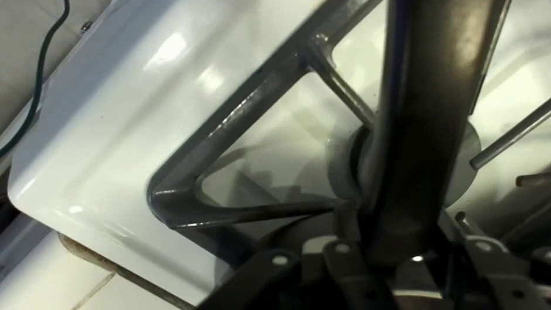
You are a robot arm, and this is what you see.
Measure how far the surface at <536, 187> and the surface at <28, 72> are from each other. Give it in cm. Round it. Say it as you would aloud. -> One hundred twenty centimetres.
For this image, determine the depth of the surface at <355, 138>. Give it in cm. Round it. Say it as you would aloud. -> Twenty-seven centimetres.
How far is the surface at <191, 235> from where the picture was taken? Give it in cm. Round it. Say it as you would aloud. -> Twenty-six centimetres.
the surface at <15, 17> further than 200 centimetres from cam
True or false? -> False.
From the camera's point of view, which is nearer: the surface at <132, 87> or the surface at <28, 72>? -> The surface at <132, 87>.
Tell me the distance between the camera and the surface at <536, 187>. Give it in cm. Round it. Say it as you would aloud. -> Thirty centimetres.
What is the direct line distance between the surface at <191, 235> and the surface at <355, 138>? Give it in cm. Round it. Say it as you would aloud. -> Twelve centimetres.
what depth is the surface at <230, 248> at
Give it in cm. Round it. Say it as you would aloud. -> Twenty-seven centimetres.
